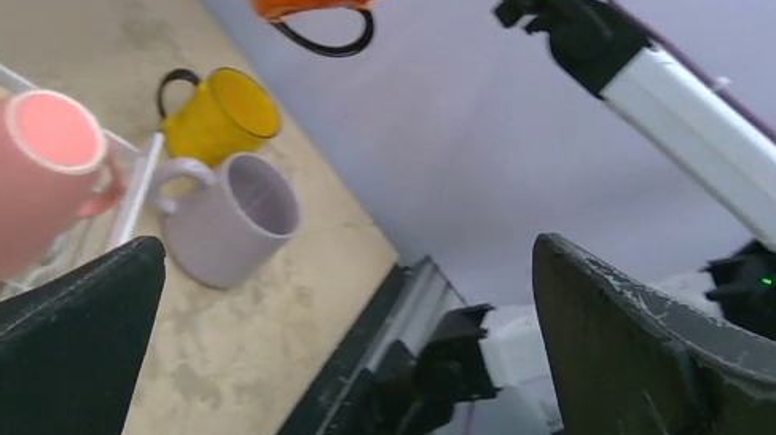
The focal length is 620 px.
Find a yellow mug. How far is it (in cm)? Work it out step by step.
Location: (230, 115)
Opposite edges: (163, 118), (280, 114)
Apparent span = sqrt((280 - 163)^2 + (118 - 114)^2) = 117 px
Actual span: about 11.7 cm
Depth = focal length * actual span / apparent span = 620 * 11.7 / 117 = 62.0 cm
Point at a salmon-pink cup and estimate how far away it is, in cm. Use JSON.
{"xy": [16, 174], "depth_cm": 32.2}
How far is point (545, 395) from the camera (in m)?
0.87
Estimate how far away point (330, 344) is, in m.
0.64
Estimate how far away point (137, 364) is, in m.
0.13
